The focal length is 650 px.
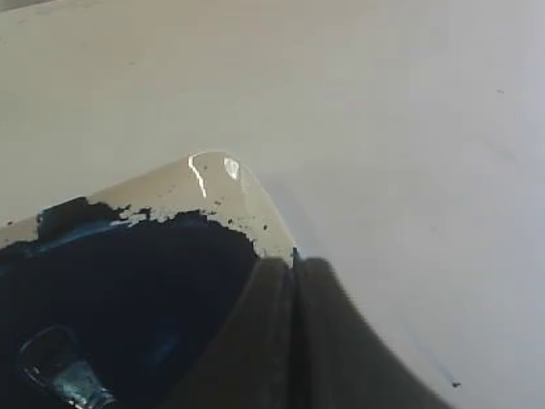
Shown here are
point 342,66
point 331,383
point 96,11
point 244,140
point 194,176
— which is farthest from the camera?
point 96,11

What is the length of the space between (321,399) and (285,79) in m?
0.414

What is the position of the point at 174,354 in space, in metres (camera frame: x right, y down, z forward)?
(-0.045, 0.068, 0.310)

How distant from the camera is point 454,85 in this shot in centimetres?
42.6

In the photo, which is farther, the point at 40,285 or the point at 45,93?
the point at 45,93

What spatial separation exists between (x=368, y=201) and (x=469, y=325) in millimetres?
94

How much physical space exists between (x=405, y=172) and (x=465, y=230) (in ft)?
0.183

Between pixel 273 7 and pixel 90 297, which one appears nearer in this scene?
pixel 90 297

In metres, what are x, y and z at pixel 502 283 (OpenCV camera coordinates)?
(0.105, 0.035, 0.303)

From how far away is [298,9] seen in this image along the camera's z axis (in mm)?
556

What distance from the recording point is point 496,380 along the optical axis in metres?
0.270

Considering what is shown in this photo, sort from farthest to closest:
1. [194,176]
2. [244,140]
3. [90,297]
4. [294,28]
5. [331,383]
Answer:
[294,28]
[244,140]
[194,176]
[90,297]
[331,383]

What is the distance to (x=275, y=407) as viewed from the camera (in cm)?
7.7

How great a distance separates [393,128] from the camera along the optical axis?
1.327ft

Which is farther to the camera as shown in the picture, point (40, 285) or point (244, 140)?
point (244, 140)

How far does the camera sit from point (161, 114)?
1.557ft

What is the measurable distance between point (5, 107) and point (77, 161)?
127 mm

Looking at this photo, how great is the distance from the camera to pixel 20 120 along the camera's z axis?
0.509 meters

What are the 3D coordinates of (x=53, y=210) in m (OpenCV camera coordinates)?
(-0.126, 0.003, 0.380)

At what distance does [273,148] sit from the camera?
0.415 m

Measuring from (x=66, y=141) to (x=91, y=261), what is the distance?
146mm

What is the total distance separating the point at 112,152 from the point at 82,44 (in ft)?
0.640

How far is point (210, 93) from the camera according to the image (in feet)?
1.583
